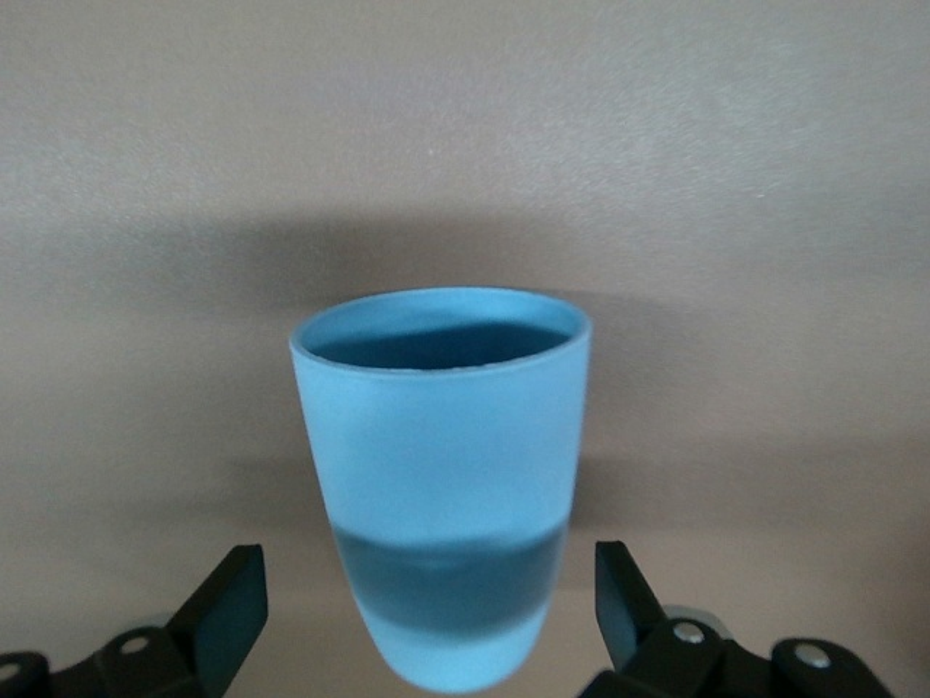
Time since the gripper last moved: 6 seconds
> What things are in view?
A blue cup, two black gripper fingers and a plain greyish surface.
> From the gripper's perspective, how far above or below its aim is the cup at pixel (x=442, y=474)? Measure in mm.
35 millimeters up
> Give me the side offset to the cup at pixel (x=442, y=474), measured from the fingertips. Measure in mm.
4 millimeters to the right
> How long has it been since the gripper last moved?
It has been 6 seconds since the gripper last moved.
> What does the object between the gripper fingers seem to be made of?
It seems to be made of matte plastic.
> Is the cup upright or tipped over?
Upright.
